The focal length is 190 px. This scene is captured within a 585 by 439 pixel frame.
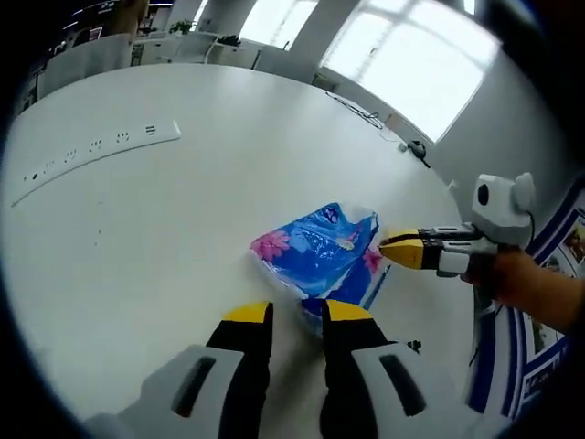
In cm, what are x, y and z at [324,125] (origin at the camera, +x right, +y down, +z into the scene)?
(6.9, -24.1, 46.5)

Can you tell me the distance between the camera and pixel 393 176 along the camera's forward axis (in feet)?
1.528

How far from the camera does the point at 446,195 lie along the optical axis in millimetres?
847

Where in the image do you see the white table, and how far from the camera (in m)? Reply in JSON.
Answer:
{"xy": [164, 229], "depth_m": 0.127}

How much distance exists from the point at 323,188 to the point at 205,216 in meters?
0.162

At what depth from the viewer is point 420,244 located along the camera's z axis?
0.161 m

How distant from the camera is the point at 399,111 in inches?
65.17

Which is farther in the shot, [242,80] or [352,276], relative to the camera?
[242,80]

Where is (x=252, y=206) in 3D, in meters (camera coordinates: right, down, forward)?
(-0.044, -0.011, 0.185)

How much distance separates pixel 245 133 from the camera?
270mm

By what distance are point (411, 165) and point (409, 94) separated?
1.501m

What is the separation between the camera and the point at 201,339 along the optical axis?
0.307 feet

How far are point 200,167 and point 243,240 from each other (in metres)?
0.098

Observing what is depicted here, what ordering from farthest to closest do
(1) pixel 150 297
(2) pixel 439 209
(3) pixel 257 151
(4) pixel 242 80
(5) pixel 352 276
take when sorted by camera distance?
1. (2) pixel 439 209
2. (4) pixel 242 80
3. (3) pixel 257 151
4. (5) pixel 352 276
5. (1) pixel 150 297

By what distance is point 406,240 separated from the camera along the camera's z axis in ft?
0.578

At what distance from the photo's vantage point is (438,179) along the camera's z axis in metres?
1.031

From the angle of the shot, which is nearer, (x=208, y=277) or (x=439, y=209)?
(x=208, y=277)

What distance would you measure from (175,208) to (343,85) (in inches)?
96.94
